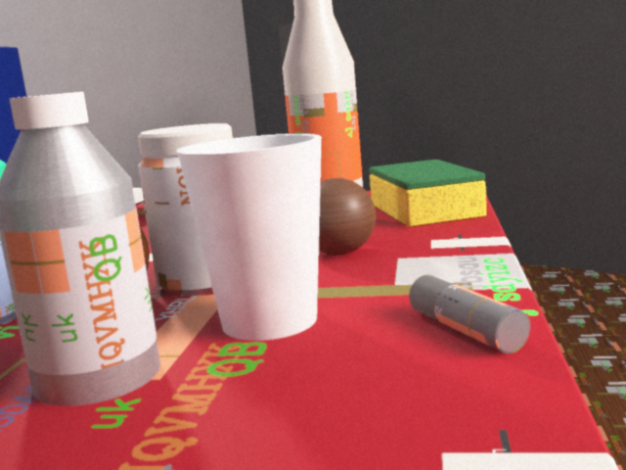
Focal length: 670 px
### From this vantage point, how far off is the cup located at (x=258, y=229), in m? Round it.
0.33

### Roughly how much farther back than the bottle located at (x=73, y=258) is the ball located at (x=344, y=216), in m? Round it.
0.18

### Say the depth of the surface at (x=99, y=203). Use m. Round it.
0.28

### Is the surface at (x=345, y=407) at a shallower depth than the surface at (x=296, y=232)? Return a boolean.
True

### Along the viewing direction, how far away is the surface at (x=388, y=468), in m? Round it.
0.23

### The bottle located at (x=73, y=258) and the cup located at (x=258, y=229): distance, in m? Round it.
0.09

### When you look at this picture and think about how far things are from the camera, which would you say is nearer, the surface at (x=213, y=214) or the surface at (x=88, y=463)?
surface at (x=88, y=463)

